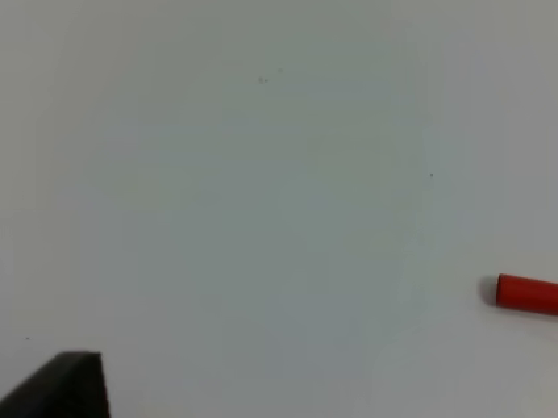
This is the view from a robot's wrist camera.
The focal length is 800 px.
The distance of the surface at x=344, y=124 from the surface at x=525, y=143 is about 4.4 inches.
Taking depth into account, the surface at x=216, y=134 and the surface at x=353, y=337 are 6.1 inches apart.
The distance from the camera to the surface at x=11, y=208 is 17.4 inches.
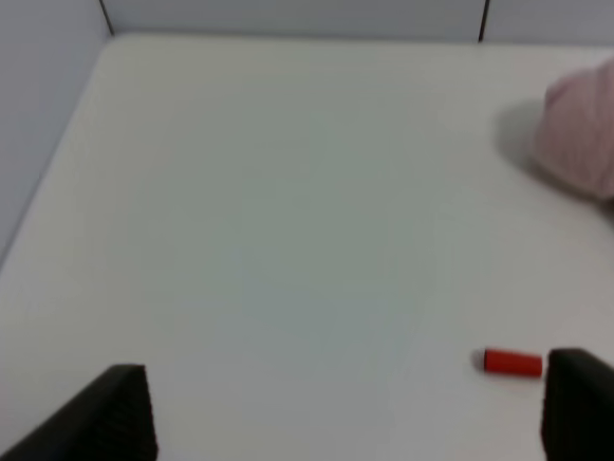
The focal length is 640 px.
The distance of the surface at x=326, y=393 from the surface at x=346, y=11 is about 15.4 inches.
Taking depth into account, the surface at x=547, y=236 and the surface at x=582, y=403 are 17.8 inches apart.
The distance from the camera to the surface at x=398, y=327 is 18.6 inches.
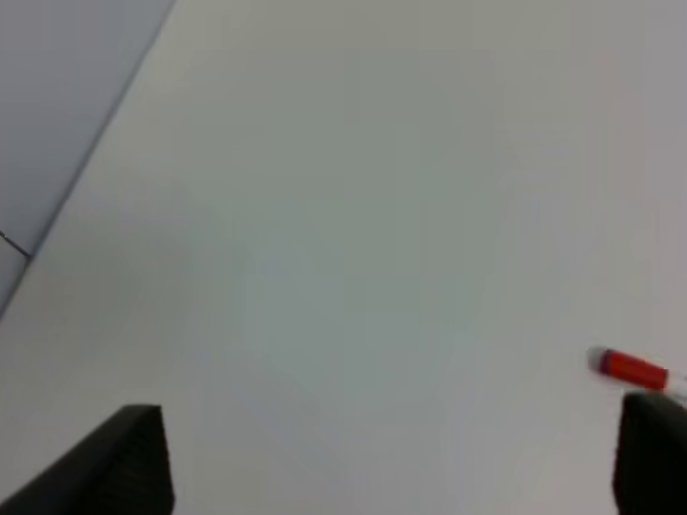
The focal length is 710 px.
The distance of the surface at x=2, y=414 from the surface at x=115, y=184 is about 6.6 inches.
Taking depth into account, the surface at x=487, y=133 and the surface at x=365, y=490 are 10.6 inches apart.
The distance from the camera to the surface at x=380, y=219 is 19.5 inches.
